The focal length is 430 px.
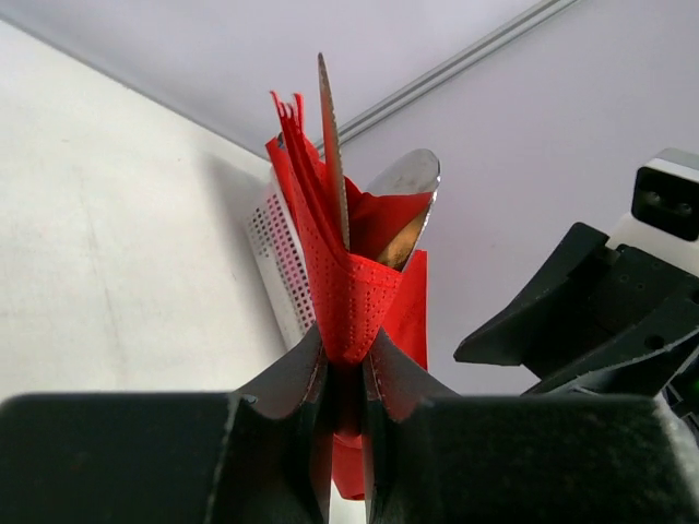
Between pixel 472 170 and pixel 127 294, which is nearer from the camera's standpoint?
pixel 127 294

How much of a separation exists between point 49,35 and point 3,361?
420 millimetres

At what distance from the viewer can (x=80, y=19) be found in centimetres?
51.5

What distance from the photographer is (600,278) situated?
27.1 cm

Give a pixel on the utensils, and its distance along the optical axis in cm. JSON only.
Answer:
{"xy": [333, 153], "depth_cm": 9.7}

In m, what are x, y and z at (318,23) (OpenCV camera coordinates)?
(-0.053, -0.380, 0.658)

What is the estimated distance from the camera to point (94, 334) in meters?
0.395

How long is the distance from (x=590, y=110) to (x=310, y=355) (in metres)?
0.884

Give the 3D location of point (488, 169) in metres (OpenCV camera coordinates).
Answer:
(0.272, -0.197, 0.853)

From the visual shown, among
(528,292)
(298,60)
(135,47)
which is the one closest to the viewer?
(528,292)

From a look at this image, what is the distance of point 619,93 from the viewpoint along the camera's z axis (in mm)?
774

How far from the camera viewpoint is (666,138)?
73.8 cm

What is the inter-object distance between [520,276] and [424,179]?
2.484 ft

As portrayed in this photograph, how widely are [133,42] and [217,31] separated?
113mm

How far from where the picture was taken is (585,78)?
0.799m

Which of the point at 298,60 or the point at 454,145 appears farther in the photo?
the point at 454,145

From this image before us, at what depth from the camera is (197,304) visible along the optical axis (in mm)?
535

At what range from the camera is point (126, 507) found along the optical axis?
29 mm
